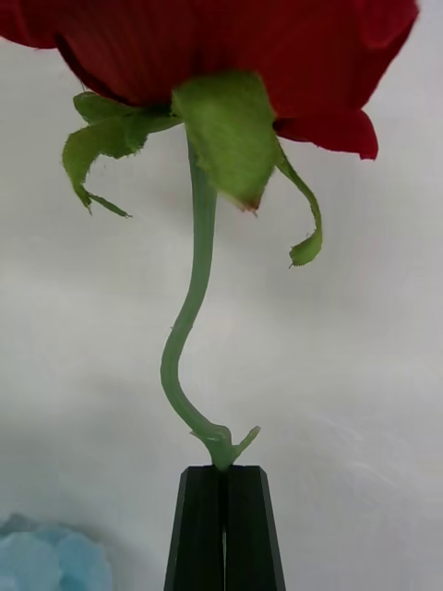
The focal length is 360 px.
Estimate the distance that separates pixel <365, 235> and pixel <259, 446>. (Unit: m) about 0.103 m
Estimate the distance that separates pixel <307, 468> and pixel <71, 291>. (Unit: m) about 0.131 m
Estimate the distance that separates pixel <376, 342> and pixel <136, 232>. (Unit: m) about 0.111 m
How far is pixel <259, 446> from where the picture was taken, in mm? about 163 mm
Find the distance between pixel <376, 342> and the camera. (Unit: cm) about 15.4 cm
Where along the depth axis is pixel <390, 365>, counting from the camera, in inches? about 6.1 in
